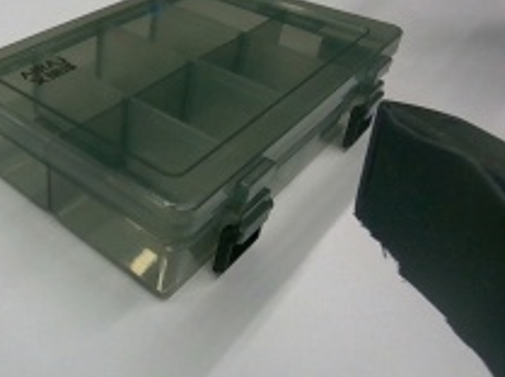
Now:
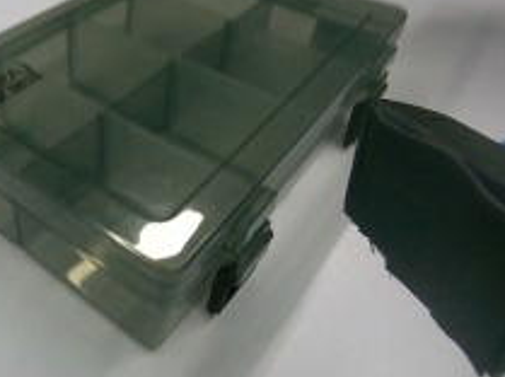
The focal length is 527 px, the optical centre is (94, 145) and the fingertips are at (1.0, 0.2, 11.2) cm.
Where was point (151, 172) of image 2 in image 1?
[166, 142]
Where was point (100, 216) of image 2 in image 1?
[122, 169]
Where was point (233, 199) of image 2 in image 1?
[236, 164]
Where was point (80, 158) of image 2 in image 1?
[107, 129]
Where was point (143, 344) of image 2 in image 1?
[155, 293]
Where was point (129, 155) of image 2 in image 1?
[148, 130]
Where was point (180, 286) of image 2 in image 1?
[190, 228]
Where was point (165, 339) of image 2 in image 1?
[175, 291]
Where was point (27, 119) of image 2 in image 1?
[62, 99]
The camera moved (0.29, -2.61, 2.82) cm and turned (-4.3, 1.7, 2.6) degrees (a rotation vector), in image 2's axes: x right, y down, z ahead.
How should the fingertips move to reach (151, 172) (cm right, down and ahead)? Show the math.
Same point in image 1: (166, 142)
Lens distortion: small
With the camera's turn undone = (166, 142) rotated by (4.3, -1.7, -2.6) degrees = (149, 100)
Disparity in y = 100 - 172 = -72 px
Pixels from centre = 100 - 145 = -45 px
Depth = (focal length × move down - pixels from centre × move ahead) / disparity = (527 × (-2.61) - (-45) × 2.82) / (-72) = (-1375.47 - (-126.9)) / (-72) = -1248.57 / (-72) = 17.3 cm
Right of the camera = (x - centre x) × depth / focal length = (151 - 94) × 17.3 / 527 = 1.9 cm
Down from the camera = (y - centre y) × depth / focal length = (172 - 145) × 17.3 / 527 = 0.9 cm
Offset = (right, down, depth) - fingertips = (1.9, 0.9, 17.3) - (1.0, 0.2, 11.2) = (0.9, 0.7, 6.1) cm
Would closing now pinch that exact spot? no
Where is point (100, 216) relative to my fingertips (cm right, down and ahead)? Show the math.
Same point in image 1: (122, 169)
Lens distortion: small
With the camera's turn undone = (122, 169) rotated by (4.3, -1.7, -2.6) degrees = (106, 128)
Disparity in y = 128 - 216 = -88 px
Pixels from centre = 128 - 145 = -17 px
Depth = (focal length × move down - pixels from centre × move ahead) / disparity = (527 × (-2.61) - (-17) × 2.82) / (-88) = (-1375.47 - (-47.94)) / (-88) = -1327.53 / (-88) = 15.1 cm
Right of the camera = (x - centre x) × depth / focal length = (100 - 94) × 15.1 / 527 = 0.2 cm
Down from the camera = (y - centre y) × depth / focal length = (216 - 145) × 15.1 / 527 = 2.0 cm
Offset = (right, down, depth) - fingertips = (0.2, 2.0, 15.1) - (1.0, 0.2, 11.2) = (-0.8, 1.8, 3.9) cm
Would closing now pinch that exact spot? no
